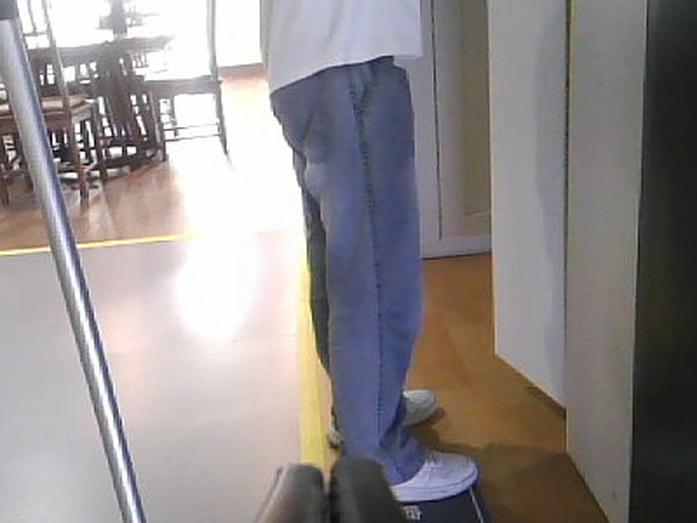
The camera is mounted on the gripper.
<question>Point column 65, row 410 nearer to the lens than point column 309, row 51? (yes/no)</question>
<answer>No.</answer>
<question>Point column 436, row 316 nearer to the lens than point column 257, row 487? (yes/no)</question>
<answer>No.</answer>
<question>Point column 427, row 110 nearer to the lens than point column 593, row 454? (yes/no)</question>
<answer>No.</answer>
<question>Quick one: depth of point column 227, row 391? [m] A rough figure will do. Digits only.</question>
<answer>2.2</answer>
<question>What is the distance between point column 436, row 316 and point column 309, row 51, measured point to point? [m] A rough figure will do. Digits only.</question>
<answer>1.3</answer>
